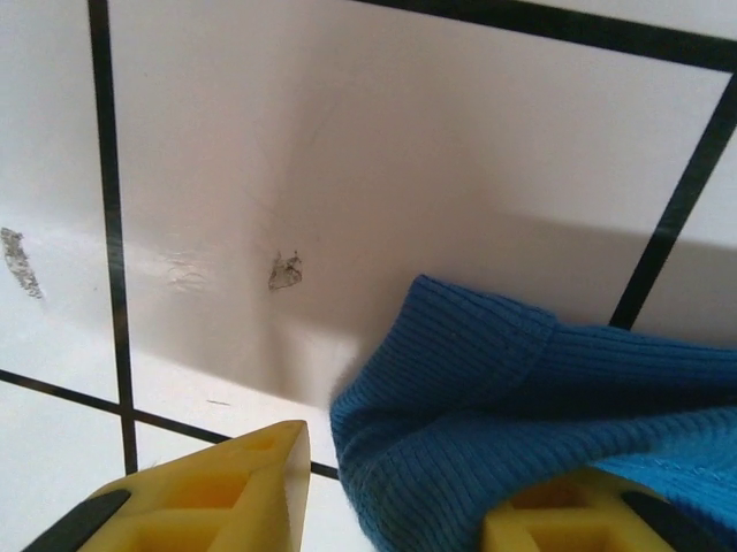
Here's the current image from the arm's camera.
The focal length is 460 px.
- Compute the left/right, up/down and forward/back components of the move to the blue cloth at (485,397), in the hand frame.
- 2.0 cm to the right, 1.8 cm up and 0.6 cm back
